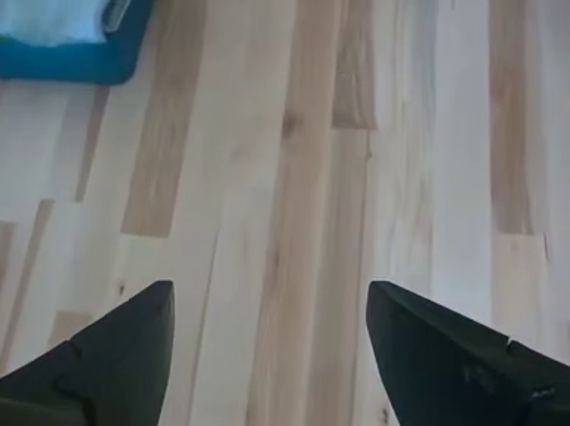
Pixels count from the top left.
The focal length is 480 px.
- Q: in the end effector's frame, how should the end effector translate to align with the blue bin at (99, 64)? Roughly is fine.
- The gripper is lined up with the blue bin once it moves 128mm to the left and 31mm up.
- How far must I push the gripper forward so the fingertips line up with the blue bin? Roughly is fine.
- The fingertips would draw even with the blue bin after a forward move of 374mm.
